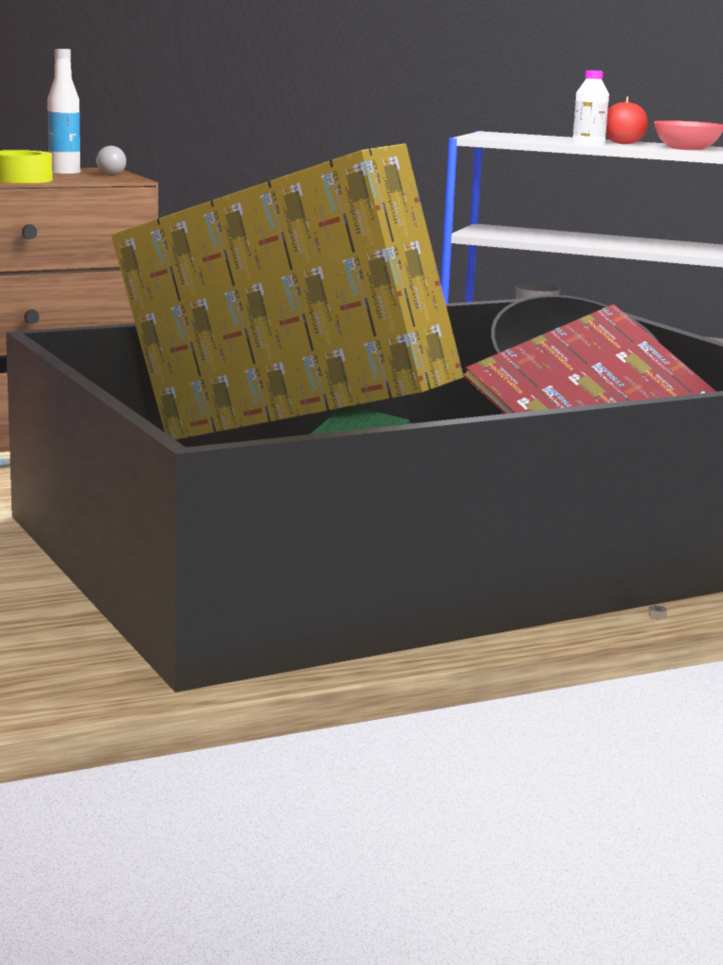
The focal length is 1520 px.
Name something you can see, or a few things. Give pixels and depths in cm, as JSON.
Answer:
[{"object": "box", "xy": [290, 297], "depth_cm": 122.0}]

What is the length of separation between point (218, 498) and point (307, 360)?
246 mm

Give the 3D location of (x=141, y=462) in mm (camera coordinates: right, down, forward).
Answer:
(-152, -14, 1047)

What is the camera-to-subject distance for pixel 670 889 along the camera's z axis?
2046 mm

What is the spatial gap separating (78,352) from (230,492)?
1.277 feet

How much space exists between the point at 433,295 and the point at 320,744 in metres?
1.35

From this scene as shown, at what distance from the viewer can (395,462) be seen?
3.513 ft

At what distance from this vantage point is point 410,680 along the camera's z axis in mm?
1078

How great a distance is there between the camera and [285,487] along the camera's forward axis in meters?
1.03

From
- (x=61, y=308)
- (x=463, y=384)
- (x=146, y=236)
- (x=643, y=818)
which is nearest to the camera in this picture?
(x=146, y=236)

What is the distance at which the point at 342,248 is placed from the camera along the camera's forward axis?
3.854 ft

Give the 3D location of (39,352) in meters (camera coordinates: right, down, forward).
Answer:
(-0.265, -0.106, 1.248)

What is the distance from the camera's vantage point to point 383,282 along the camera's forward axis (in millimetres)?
1158

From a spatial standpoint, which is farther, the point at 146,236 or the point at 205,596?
the point at 146,236

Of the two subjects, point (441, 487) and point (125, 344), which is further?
point (125, 344)

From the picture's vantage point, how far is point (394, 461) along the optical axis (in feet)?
3.51

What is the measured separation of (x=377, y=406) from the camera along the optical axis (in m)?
1.51

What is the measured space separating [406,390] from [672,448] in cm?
21.5
